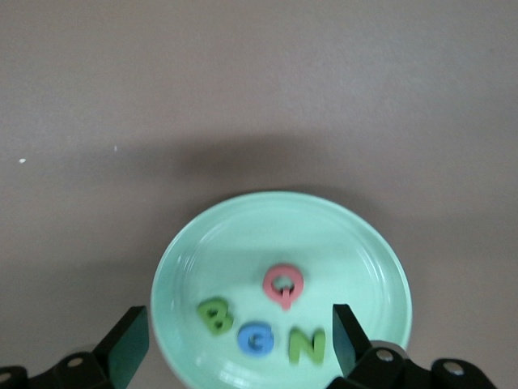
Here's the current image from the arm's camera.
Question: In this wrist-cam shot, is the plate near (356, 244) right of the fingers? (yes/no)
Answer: Yes

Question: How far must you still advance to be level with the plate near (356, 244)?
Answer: 7.2 centimeters.

